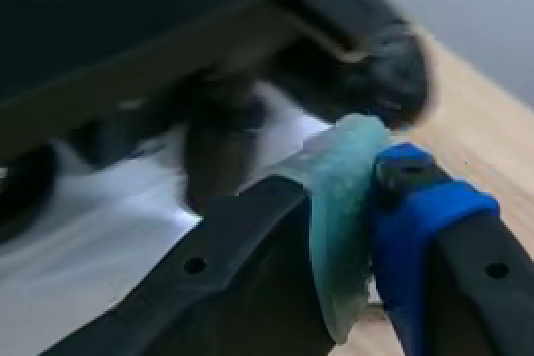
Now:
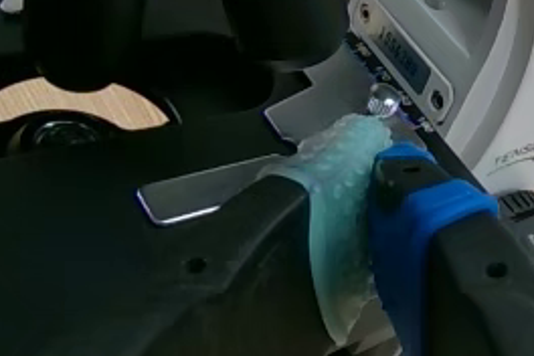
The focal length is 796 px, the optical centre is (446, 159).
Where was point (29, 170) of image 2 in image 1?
out of view
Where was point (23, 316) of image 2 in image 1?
out of view
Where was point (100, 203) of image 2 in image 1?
out of view
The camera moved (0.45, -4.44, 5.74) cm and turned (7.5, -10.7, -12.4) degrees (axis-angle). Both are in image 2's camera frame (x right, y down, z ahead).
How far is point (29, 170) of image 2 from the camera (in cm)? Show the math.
Match in image 1: out of view, so can't triangulate
Depth ≈ 14.9 cm
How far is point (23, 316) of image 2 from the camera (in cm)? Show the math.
Match in image 1: out of view, so can't triangulate
Depth ≈ 12.8 cm
